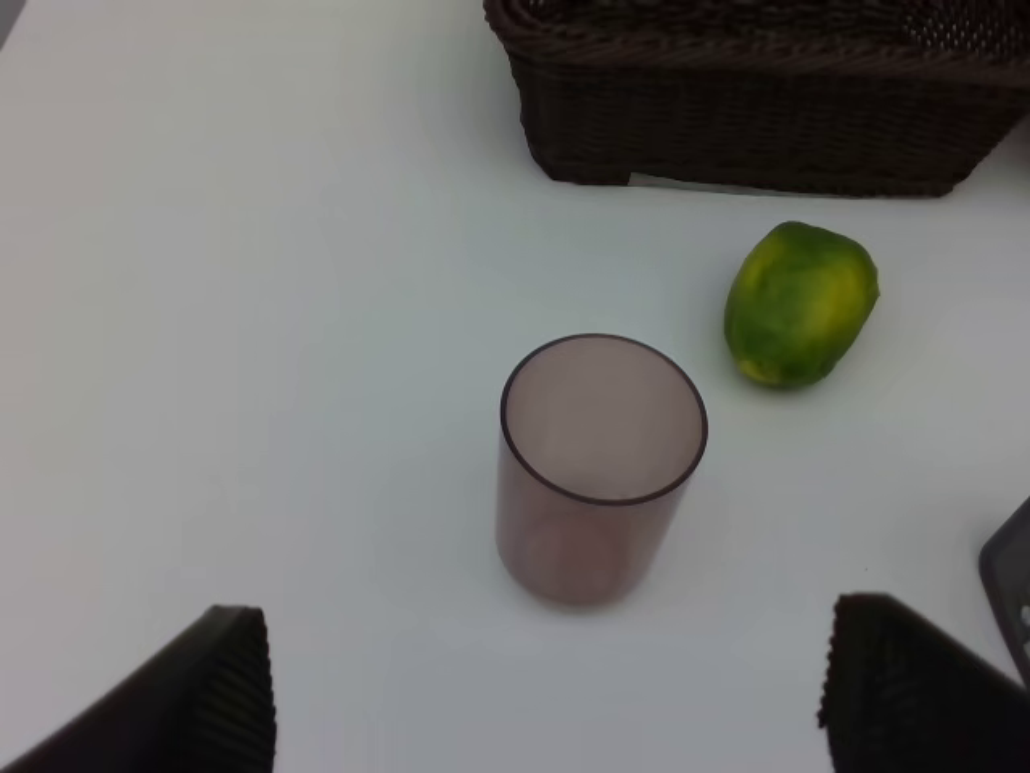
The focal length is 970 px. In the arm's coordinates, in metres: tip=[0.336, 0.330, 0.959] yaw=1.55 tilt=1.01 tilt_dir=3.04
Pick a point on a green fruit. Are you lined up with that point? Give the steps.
Green fruit: pixel (800, 305)
Going straight down, the gripper lands: below the picture
Error right in the picture ≈ 0.143 m
Error up in the picture ≈ 0.227 m
Picture right, in the arm's axes = (cos(yaw), sin(yaw)) = (cos(1.55), sin(1.55)) = (0.021, 1.000)
Picture up, in the arm's axes = (-sin(yaw), cos(yaw)) = (-1.000, 0.021)
Move = error right * picture right + error up * picture up = 0.143 * (0.021, 1.000) + 0.227 * (-1.000, 0.021) = (-0.224, 0.148) m
Goal = tip + move = (0.336, 0.330) + (-0.224, 0.148) = (0.112, 0.478) m
Distance to move = sqrt((-0.224)^2 + 0.148^2) = 0.268 m
Lined up (within 0.02 m)? 0.268 >= 0.02, so no
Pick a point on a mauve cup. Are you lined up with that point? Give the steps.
Mauve cup: pixel (599, 467)
Going straight down, the gripper lands: below the picture
Error right in the picture ≈ 0.053 m
Error up in the picture ≈ 0.149 m
Picture right, in the arm's axes = (cos(yaw), sin(yaw)) = (cos(1.55), sin(1.55)) = (0.021, 1.000)
Picture up, in the arm's axes = (-sin(yaw), cos(yaw)) = (-1.000, 0.021)
Move = error right * picture right + error up * picture up = 0.053 * (0.021, 1.000) + 0.149 * (-1.000, 0.021) = (-0.148, 0.056) m
Goal = tip + move = (0.336, 0.330) + (-0.148, 0.056) = (0.188, 0.386) m
Distance to move = sqrt((-0.148)^2 + 0.056^2) = 0.158 m
Lined up (within 0.02 m)? 0.158 >= 0.02, so no
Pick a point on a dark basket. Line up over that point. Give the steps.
Dark basket: pixel (757, 113)
Going straight down, the gripper lands: below the picture
Error right in the picture ≈ 0.139 m
Error up in the picture ≈ 0.344 m
Picture right, in the arm's axes = (cos(yaw), sin(yaw)) = (cos(1.55), sin(1.55)) = (0.021, 1.000)
Picture up, in the arm's axes = (-sin(yaw), cos(yaw)) = (-1.000, 0.021)
Move = error right * picture right + error up * picture up = 0.139 * (0.021, 1.000) + 0.344 * (-1.000, 0.021) = (-0.341, 0.146) m
Goal = tip + move = (0.336, 0.330) + (-0.341, 0.146) = (-0.005, 0.476) m
Distance to move = sqrt((-0.341)^2 + 0.146^2) = 0.371 m
Lined up to begin with (within 0.02 m)? 0.371 >= 0.02, so no
